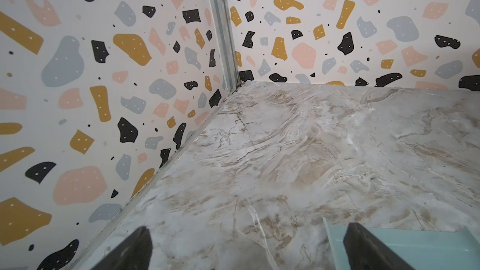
distance, fingertips to the dustpan (millimetres): 209
